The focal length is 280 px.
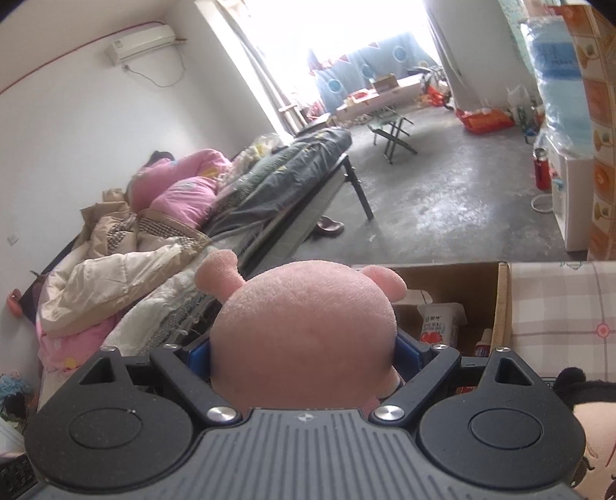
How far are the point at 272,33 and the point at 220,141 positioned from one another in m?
1.581

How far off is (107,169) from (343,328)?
2.726 meters

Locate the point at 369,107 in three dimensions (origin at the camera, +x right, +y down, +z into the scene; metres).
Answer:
(0.500, -1.241, 2.059)

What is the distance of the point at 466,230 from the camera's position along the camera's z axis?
105.9 cm

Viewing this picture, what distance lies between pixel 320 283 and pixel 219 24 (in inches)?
134.02

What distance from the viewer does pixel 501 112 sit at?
4.931ft

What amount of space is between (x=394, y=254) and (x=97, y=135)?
258.6cm

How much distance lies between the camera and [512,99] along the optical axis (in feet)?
4.516

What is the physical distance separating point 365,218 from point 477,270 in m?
1.284

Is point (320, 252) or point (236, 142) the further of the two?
point (236, 142)

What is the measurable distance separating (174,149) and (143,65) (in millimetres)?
1071

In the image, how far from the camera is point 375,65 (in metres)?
2.865

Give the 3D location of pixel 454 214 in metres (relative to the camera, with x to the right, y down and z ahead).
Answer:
(0.660, -0.208, 1.166)

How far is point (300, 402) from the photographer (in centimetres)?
8.9

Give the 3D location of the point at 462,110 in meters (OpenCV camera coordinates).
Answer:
(1.207, -1.173, 1.794)

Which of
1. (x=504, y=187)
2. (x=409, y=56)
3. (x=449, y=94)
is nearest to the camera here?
(x=504, y=187)

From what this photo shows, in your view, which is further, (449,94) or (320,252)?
(449,94)

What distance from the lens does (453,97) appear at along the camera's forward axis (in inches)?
70.62

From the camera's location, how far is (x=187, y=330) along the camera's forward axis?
25.22 inches

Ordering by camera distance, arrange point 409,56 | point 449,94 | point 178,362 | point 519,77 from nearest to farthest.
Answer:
point 178,362, point 519,77, point 449,94, point 409,56

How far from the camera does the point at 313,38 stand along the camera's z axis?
104.92 inches

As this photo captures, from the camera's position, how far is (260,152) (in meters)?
1.205

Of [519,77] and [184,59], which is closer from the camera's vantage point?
[519,77]
